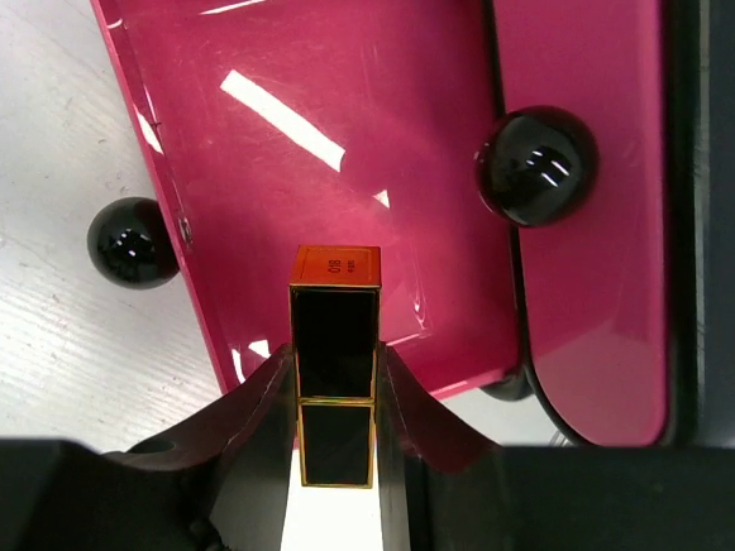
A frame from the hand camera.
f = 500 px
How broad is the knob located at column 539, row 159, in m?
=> 0.028
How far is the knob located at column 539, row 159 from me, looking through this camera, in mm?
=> 120
